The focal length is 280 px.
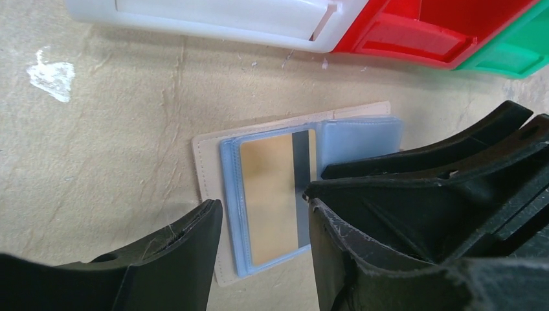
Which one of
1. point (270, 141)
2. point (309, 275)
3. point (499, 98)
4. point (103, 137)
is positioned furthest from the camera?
point (499, 98)

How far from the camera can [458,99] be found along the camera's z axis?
0.280 metres

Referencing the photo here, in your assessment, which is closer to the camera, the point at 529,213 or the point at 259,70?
the point at 529,213

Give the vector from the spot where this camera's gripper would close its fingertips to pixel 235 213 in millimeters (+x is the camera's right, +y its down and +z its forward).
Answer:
(-20, 11, 33)

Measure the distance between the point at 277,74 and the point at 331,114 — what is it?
0.172 feet

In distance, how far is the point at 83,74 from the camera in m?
0.127

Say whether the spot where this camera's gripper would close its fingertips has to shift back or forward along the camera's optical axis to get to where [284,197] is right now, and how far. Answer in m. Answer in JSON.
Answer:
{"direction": "forward", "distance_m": 0.048}

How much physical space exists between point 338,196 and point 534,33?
0.207m

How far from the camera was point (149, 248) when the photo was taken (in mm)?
80

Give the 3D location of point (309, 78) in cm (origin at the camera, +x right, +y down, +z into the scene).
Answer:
(2.1, -5.3, 18.7)

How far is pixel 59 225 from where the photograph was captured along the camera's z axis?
13.4cm

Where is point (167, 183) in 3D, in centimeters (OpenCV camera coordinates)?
(-6.2, 1.4, 15.5)

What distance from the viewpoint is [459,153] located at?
0.522ft

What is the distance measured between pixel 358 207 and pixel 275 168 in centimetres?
6.0

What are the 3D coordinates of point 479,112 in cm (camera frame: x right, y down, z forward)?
(22.3, -5.1, 30.6)

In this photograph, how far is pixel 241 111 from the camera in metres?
0.168

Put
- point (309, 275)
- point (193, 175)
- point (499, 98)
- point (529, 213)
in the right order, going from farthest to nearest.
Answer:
1. point (499, 98)
2. point (309, 275)
3. point (193, 175)
4. point (529, 213)

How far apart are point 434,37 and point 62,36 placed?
0.663 feet

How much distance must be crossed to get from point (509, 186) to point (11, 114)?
0.702 ft

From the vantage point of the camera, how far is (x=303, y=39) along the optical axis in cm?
14.2

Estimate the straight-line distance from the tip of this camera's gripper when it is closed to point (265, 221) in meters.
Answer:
0.049

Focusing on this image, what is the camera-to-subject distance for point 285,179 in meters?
0.194

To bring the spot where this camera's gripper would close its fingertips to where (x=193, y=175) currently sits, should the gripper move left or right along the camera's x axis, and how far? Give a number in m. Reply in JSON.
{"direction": "left", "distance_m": 0.042}

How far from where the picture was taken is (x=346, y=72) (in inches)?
7.94

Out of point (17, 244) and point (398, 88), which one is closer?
point (17, 244)

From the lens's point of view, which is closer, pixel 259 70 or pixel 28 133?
pixel 28 133

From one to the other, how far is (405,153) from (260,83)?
0.333 ft
